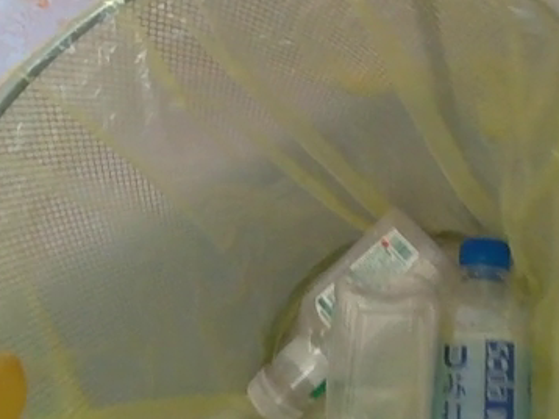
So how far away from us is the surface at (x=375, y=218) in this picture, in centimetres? 41.2
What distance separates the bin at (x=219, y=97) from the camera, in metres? 0.301
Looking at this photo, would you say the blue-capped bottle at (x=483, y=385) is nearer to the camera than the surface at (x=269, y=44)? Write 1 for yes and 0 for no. 0
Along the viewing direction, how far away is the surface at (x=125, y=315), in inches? 12.7
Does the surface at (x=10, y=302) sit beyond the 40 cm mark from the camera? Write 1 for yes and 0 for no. 0
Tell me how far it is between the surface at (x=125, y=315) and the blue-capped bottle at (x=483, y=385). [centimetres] 20.1
